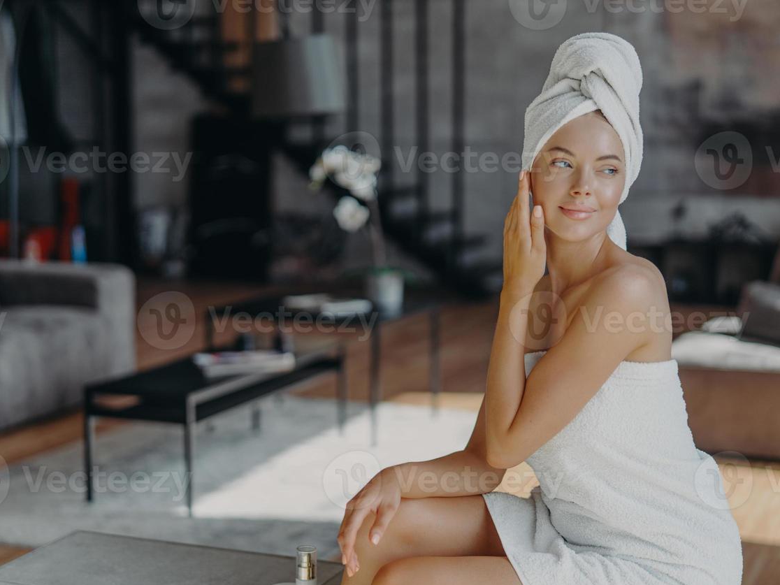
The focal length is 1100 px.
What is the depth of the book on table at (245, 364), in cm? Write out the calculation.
Opposite edges: (196, 364), (296, 360)
True size ~ 34.7 cm
Apparent size = sqrt((296 - 196)**2 + (364 - 360)**2) = 100 px
Depth = focal length * true size / apparent size = 1100 * 34.7 / 100 = 381.7 cm
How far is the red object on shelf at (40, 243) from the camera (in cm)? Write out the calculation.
Opposite edges: (40, 227), (40, 261)
True size ~ 24.7 cm
Apparent size = 261 - 227 = 34 px
Depth = focal length * true size / apparent size = 1100 * 24.7 / 34 = 799.1 cm
